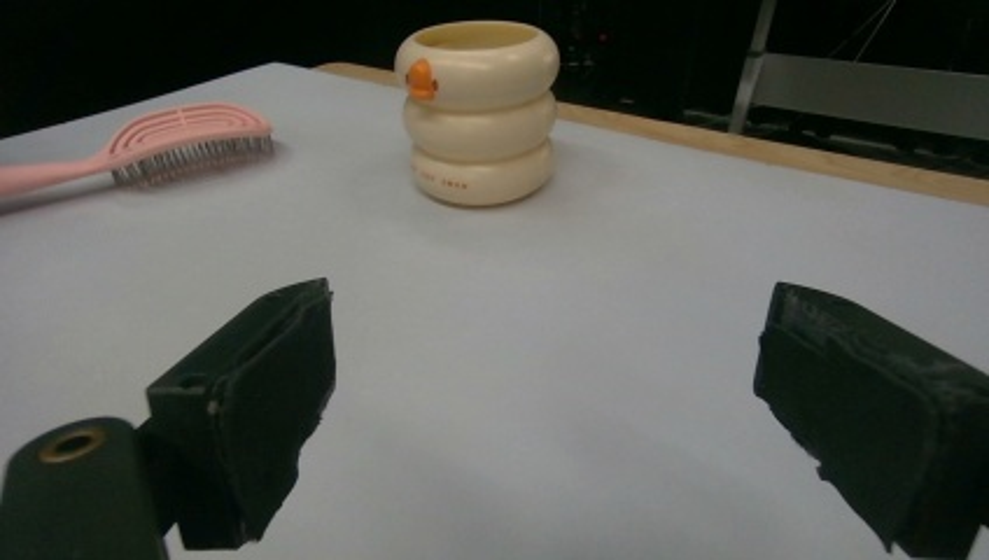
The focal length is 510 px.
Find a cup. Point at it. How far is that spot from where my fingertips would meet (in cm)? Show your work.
Where the fingertips would meet: pixel (533, 309), depth ≈ 11.2 cm
Cup: pixel (479, 110), depth ≈ 29.8 cm
Forward = object depth − fingertip depth = 29.8 − 11.2 = 18.6 cm
Right of the fingertips ≈ -1.7 cm
Down from the fingertips ≈ -10.5 cm
Distance = √(forward² + right² + down²) = √(18.6² + (-1.7)² + (-10.5)²) = 21.4 cm
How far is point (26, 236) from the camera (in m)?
0.33
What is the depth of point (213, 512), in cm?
6.5
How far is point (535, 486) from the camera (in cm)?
18.1
